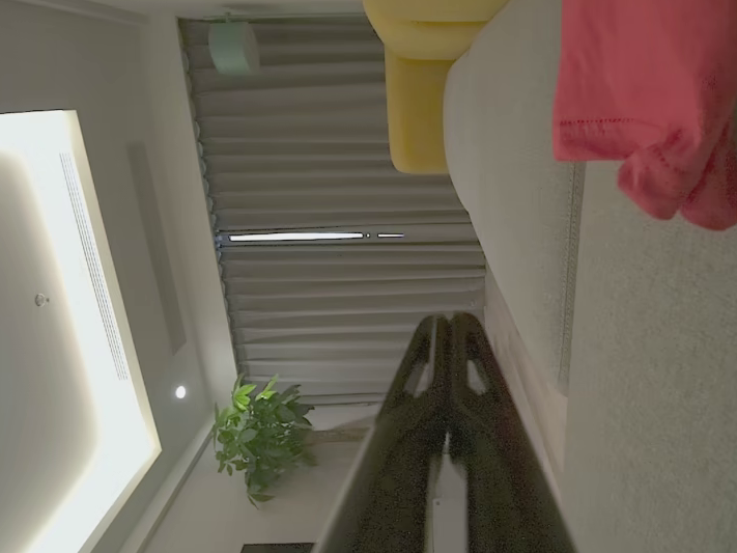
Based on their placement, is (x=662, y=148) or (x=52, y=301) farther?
(x=52, y=301)

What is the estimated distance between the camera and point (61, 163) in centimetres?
294.2

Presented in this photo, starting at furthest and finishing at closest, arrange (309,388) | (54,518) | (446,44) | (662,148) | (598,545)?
(309,388) > (54,518) > (446,44) > (598,545) > (662,148)

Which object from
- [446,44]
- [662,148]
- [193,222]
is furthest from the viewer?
[193,222]

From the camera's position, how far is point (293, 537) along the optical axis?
121.96 inches

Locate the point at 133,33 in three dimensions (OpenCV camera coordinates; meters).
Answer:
(-1.455, -1.519, 3.448)

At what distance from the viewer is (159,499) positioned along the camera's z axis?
11.451ft

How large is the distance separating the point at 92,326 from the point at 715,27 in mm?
3575

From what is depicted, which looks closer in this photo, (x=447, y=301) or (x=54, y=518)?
(x=54, y=518)

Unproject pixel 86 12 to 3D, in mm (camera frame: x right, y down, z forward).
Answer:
(-1456, -1374, 2891)

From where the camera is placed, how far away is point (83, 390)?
10.542 feet

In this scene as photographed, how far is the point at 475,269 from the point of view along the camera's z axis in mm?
3820

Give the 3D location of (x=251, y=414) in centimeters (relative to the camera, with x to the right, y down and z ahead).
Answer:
(-76.9, 92.5, 355.1)

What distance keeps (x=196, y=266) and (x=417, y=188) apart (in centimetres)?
171.7

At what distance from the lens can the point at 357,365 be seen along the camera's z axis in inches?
165.98

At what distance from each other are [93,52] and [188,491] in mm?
2756

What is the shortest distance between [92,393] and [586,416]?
11.478ft

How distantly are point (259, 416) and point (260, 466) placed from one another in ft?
1.051

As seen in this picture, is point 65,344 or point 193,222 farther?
point 193,222

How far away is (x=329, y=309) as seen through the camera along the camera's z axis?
407.5cm

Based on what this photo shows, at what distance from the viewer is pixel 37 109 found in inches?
106.13

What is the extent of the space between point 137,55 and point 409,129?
193.5 cm

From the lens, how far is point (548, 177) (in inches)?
22.44
